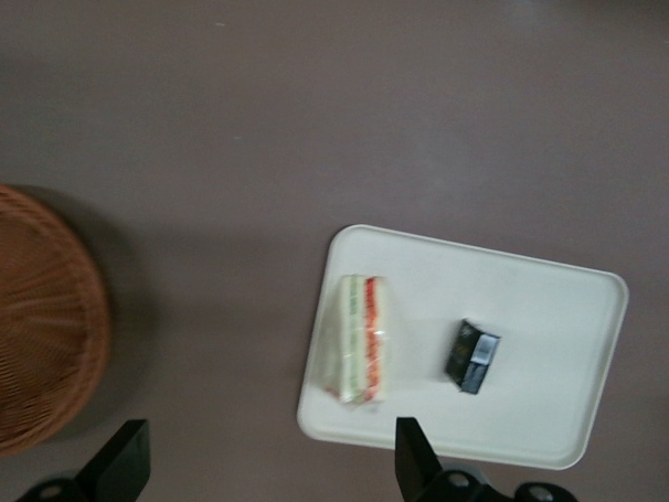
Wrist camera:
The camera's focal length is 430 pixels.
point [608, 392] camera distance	55.1 cm
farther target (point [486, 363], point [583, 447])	point [583, 447]
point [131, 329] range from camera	48.8 cm
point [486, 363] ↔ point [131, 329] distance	40.2 cm
